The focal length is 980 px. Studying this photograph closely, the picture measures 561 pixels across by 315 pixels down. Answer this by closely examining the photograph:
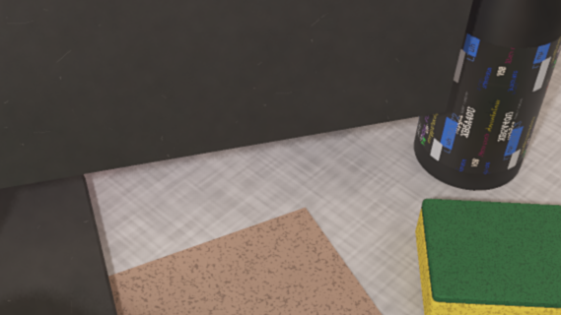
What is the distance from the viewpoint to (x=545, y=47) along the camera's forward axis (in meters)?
0.536

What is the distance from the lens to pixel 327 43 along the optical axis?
0.480 meters

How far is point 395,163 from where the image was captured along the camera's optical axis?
0.622 m

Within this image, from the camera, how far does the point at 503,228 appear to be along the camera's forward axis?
54.9 cm

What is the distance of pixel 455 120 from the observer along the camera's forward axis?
57.7cm

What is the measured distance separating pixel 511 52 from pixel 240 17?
0.538 ft

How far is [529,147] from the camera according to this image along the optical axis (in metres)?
0.640

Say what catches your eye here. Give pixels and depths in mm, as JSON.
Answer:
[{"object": "sponge", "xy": [525, 268], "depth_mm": 530}]

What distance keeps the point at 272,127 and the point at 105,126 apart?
0.291 ft

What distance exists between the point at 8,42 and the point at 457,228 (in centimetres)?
26.6

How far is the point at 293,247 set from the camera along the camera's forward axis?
1.856 ft

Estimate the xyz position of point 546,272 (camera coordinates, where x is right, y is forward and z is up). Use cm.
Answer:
(14.3, 52.9, -6.2)

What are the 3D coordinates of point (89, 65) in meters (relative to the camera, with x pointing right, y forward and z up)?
(-0.087, 0.445, 0.042)

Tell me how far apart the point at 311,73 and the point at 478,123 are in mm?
130

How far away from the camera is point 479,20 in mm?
527
